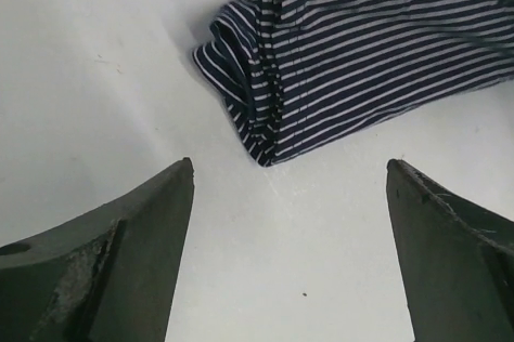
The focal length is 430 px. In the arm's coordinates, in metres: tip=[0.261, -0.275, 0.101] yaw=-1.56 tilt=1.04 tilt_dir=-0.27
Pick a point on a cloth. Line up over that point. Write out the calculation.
Cloth: pixel (319, 60)
Where the gripper would land: (216, 167)
Error right in the picture ≈ 0.055 m
Error up in the picture ≈ 0.061 m
Picture right, in the arm's axes = (cos(yaw), sin(yaw)) = (cos(-1.56), sin(-1.56)) = (0.011, -1.000)
Picture up, in the arm's axes = (-sin(yaw), cos(yaw)) = (1.000, 0.011)
Move = error right × picture right + error up × picture up = 0.055 × (0.011, -1.000) + 0.061 × (1.000, 0.011) = (0.062, -0.054) m
Target = tip + move = (0.261, -0.275) + (0.062, -0.054) = (0.323, -0.329) m
Length of the move = √(0.062² + (-0.054)²) = 0.082 m
Already lined up (within 0.02 m)? 0.082 ≥ 0.02, so no
